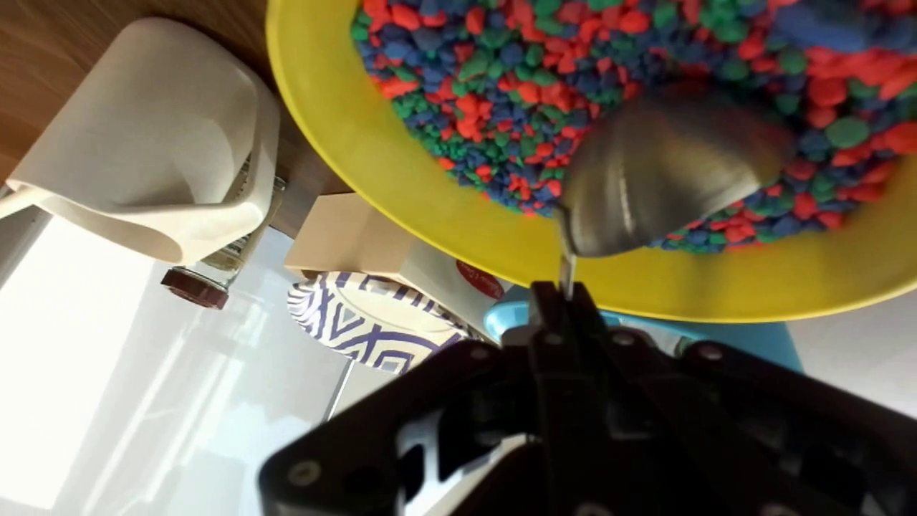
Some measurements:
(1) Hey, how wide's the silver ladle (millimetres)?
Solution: 34
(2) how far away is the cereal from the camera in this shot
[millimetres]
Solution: 178
